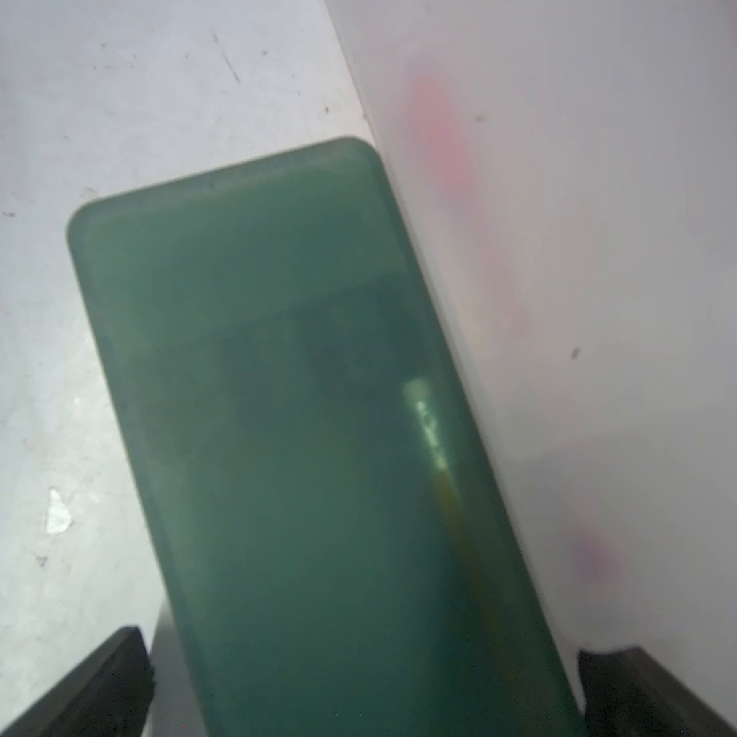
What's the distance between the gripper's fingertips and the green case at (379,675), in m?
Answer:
The gap is 0.01 m.
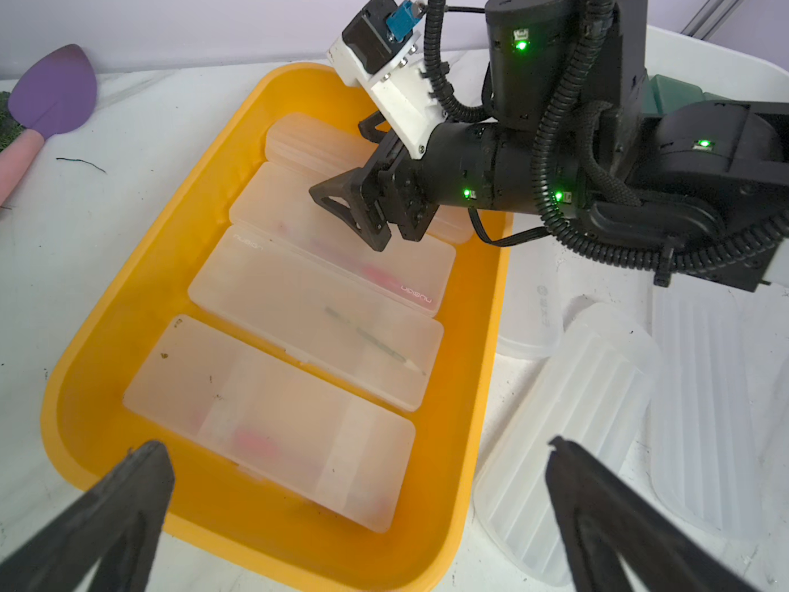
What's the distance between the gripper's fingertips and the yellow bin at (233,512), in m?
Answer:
The gap is 0.17 m.
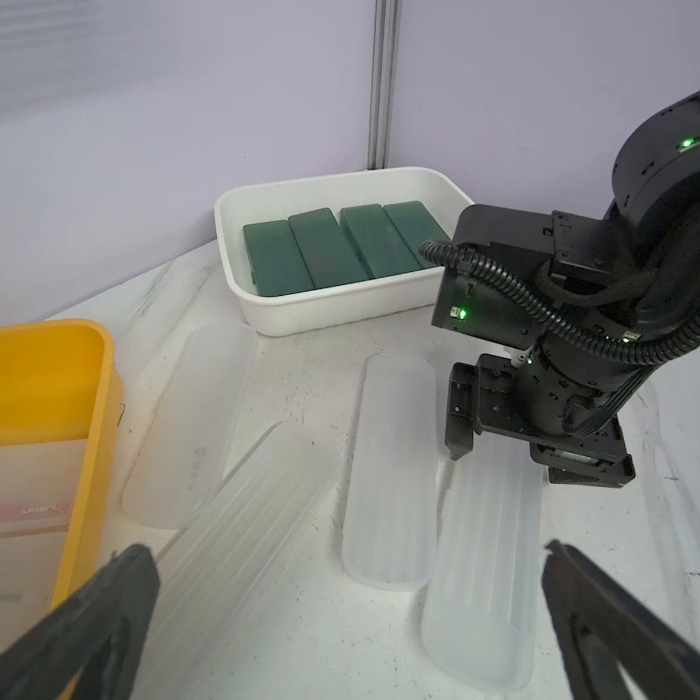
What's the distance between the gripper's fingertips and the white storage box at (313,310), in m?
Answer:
The gap is 0.36 m.
